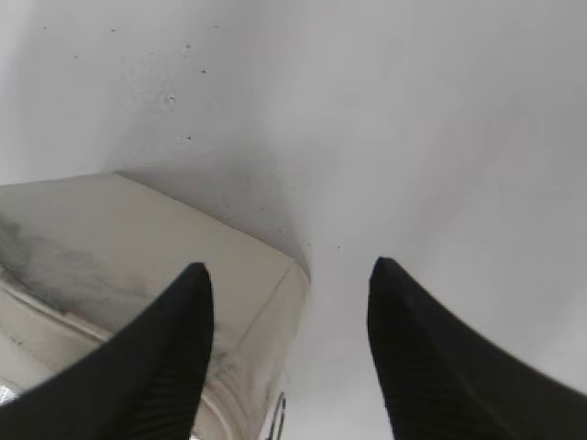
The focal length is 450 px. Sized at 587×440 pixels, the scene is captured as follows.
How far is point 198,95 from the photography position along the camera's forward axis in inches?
11.27

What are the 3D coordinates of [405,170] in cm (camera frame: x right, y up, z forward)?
(6.5, 2.0, 26.5)

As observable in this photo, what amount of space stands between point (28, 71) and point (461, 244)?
1.001 feet

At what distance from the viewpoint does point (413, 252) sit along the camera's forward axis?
0.272 m

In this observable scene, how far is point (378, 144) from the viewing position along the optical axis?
267 mm

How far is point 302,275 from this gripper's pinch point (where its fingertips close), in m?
0.161

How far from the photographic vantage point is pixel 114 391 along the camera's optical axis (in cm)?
6.6

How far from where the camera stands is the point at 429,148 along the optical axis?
26.1cm

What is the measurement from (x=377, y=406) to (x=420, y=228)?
0.120m

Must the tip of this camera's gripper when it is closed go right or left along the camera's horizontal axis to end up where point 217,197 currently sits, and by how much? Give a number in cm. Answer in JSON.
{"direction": "left", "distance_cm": 5.0}

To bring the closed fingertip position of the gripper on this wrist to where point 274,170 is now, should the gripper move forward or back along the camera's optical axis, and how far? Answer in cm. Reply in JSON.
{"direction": "forward", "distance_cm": 16.1}

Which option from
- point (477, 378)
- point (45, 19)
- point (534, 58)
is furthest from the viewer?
point (45, 19)

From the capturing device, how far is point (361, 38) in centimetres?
26.0

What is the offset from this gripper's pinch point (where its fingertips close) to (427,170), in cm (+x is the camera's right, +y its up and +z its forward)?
(7.8, 4.4, 14.2)

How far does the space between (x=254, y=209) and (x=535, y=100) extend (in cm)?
17.3

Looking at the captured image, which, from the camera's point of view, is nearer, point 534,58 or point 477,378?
point 477,378

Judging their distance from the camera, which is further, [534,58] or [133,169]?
[133,169]

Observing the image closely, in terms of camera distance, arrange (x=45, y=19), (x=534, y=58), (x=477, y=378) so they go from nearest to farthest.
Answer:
(x=477, y=378) → (x=534, y=58) → (x=45, y=19)

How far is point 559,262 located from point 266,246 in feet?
0.557

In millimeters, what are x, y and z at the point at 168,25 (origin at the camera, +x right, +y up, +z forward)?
(-80, 111, 283)

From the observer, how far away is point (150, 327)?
0.086 meters

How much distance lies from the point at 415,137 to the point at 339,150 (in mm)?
45

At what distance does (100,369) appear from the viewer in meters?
0.072

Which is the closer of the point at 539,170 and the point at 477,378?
the point at 477,378

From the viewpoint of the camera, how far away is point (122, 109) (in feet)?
0.982

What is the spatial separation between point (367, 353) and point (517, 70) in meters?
0.188

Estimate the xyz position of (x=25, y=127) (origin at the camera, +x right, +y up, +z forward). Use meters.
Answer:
(-0.189, 0.053, 0.317)
